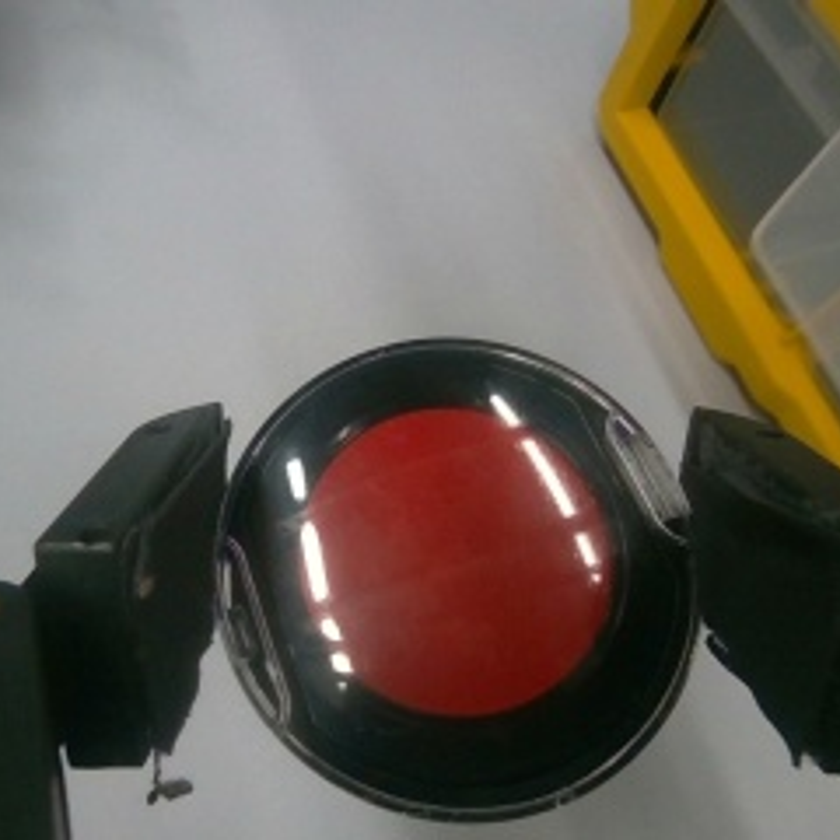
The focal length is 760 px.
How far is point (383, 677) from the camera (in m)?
0.076
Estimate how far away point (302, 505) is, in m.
0.084
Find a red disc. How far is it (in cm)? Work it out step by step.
Position in the image: (456, 551)
Opposite edges: (302, 563), (610, 563)
Span in the image = 610 - 302 = 308 px
Actual span ≈ 3.3 cm
Distance from the camera = focal length * actual span / span in the image = 760 * 3.3 / 308 = 8.1 cm
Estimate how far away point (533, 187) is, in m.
0.333
